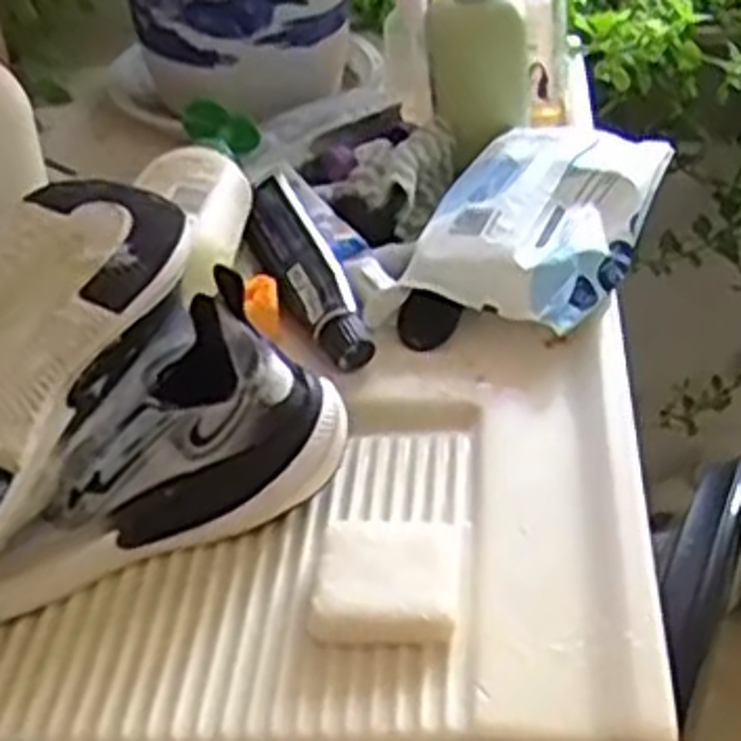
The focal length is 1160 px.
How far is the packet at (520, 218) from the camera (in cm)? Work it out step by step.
Edges: (573, 126), (500, 316)
True size: about 13.2 cm
Apparent size = sqrt((573 - 500)^2 + (316 - 126)^2) = 204 px
Depth = focal length * true size / apparent size = 1160 * 13.2 / 204 = 75.1 cm
